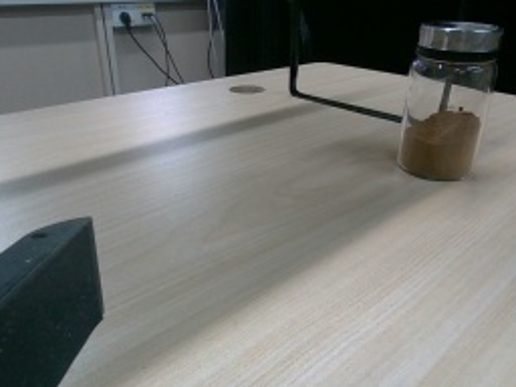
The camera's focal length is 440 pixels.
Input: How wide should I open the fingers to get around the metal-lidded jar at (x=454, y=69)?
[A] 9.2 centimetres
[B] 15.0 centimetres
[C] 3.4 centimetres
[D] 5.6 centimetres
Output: [D]
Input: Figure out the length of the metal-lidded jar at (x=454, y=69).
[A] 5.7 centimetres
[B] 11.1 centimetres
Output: [B]
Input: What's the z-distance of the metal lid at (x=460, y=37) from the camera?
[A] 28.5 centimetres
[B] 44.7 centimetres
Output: [A]
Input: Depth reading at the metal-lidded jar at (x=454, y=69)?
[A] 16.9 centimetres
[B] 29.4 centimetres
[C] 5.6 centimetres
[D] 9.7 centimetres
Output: [B]
